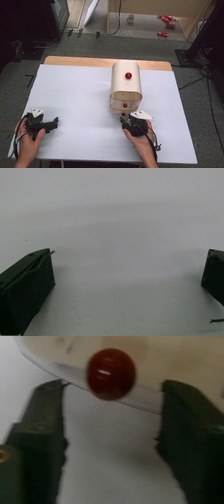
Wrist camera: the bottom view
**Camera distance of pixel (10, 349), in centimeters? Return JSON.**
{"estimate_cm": 18.8}

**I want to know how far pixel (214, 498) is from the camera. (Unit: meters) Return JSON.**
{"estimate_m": 0.080}

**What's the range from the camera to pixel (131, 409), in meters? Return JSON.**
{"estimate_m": 0.162}

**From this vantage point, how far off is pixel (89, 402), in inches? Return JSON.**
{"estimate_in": 6.5}

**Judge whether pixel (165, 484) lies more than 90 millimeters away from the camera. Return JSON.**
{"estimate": true}

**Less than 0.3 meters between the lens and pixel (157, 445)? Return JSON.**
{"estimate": true}

